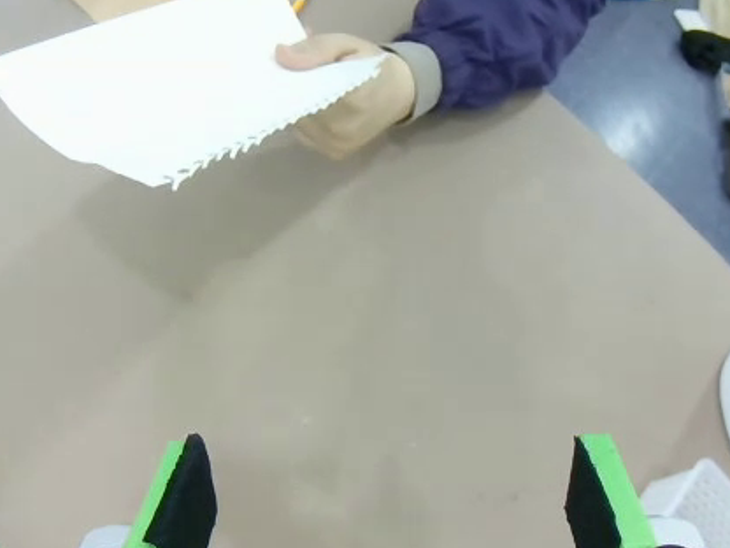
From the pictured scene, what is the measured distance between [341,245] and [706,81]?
1.862m

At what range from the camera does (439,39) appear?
1.529ft

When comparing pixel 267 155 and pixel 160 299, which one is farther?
pixel 267 155

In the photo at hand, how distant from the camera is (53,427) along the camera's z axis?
404mm

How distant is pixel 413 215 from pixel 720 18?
2092 mm

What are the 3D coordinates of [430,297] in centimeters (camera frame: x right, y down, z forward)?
(4.9, 1.8, 47.6)

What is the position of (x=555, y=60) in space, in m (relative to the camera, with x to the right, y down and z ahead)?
(0.167, -0.189, 0.526)

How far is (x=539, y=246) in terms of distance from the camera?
0.505 meters

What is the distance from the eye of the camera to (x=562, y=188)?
20.76 inches

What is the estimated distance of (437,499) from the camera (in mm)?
426

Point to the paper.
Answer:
(165,83)

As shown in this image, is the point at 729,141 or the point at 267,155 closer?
the point at 267,155

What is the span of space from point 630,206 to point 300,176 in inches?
11.41

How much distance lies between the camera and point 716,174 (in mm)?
1694

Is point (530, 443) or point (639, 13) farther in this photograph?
point (639, 13)

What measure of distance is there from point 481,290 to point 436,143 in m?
0.132

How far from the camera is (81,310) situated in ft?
1.425

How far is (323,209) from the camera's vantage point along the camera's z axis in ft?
1.601
